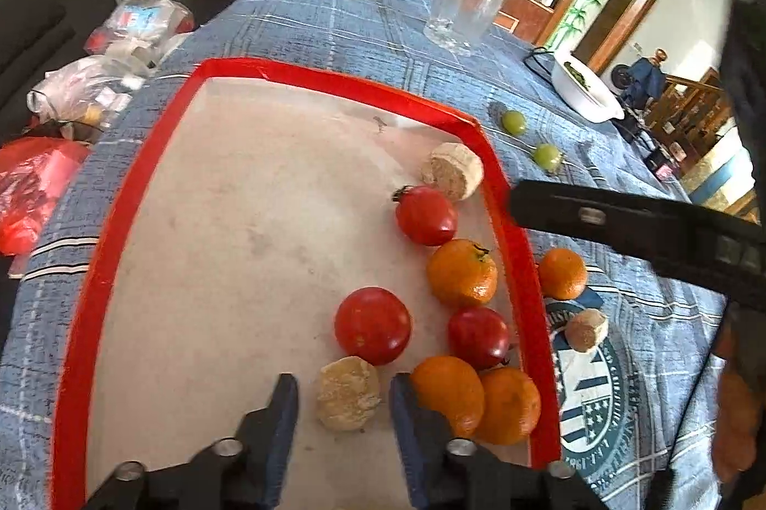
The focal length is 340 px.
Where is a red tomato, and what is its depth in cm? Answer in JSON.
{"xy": [371, 323], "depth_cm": 12.9}
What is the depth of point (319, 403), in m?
0.120
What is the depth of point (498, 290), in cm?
18.1
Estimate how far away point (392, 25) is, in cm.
33.2
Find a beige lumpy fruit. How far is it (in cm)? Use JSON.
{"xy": [454, 169], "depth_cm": 18.0}
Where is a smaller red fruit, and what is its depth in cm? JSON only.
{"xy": [478, 333], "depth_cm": 14.4}
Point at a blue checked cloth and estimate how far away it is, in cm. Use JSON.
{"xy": [622, 397], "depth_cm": 18.4}
